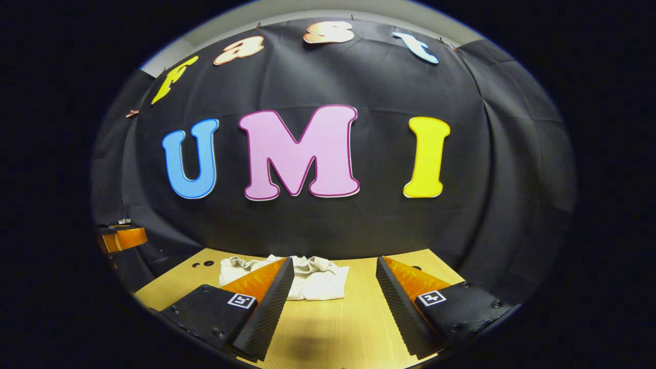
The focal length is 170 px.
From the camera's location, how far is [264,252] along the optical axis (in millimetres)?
602

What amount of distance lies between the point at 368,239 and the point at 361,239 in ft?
0.092

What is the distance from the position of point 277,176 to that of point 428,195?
49.5 centimetres

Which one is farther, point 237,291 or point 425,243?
point 425,243

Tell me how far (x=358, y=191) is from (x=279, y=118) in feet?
1.129

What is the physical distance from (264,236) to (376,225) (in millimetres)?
406

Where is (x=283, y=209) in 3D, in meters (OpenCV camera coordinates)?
(-0.145, 0.077, 0.507)

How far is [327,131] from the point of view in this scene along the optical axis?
438 millimetres

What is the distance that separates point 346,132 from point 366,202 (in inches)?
9.57

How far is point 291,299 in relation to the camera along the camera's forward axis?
36.6cm

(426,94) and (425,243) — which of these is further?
(425,243)

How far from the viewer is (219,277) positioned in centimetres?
42.3

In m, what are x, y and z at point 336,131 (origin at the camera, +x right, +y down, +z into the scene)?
(0.023, -0.184, 0.438)

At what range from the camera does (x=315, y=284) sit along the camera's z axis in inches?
16.81

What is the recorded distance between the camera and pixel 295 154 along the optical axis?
450 millimetres

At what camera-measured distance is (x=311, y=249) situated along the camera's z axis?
0.578m

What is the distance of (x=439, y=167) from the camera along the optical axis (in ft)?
1.500

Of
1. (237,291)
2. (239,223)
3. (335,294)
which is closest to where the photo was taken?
(237,291)

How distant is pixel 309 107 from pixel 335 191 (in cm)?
29.7

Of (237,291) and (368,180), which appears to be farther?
(368,180)

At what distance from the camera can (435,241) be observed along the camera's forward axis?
54.3 cm

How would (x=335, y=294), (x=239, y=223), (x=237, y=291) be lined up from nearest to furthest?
(x=237, y=291) < (x=335, y=294) < (x=239, y=223)

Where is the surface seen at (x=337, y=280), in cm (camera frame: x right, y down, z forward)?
(2.8, 33.5, 45.5)
